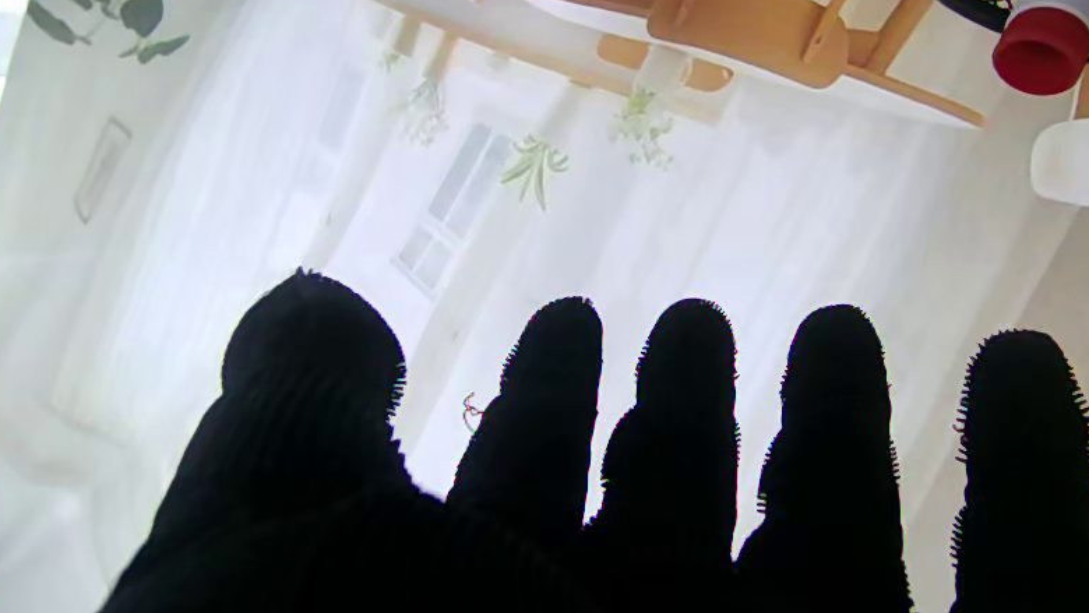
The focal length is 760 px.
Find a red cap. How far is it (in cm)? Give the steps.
Location: (1043, 45)
Edges: (1003, 31), (1083, 71)
Span in pixels = sqrt((1083 - 1003)^2 + (71 - 31)^2) = 89 px
Actual span: about 1.4 cm
Depth = focal length * actual span / span in pixels = 760 * 1.4 / 89 = 12.0 cm
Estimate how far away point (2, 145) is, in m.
1.217
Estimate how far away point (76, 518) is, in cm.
88.8
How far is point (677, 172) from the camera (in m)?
0.534
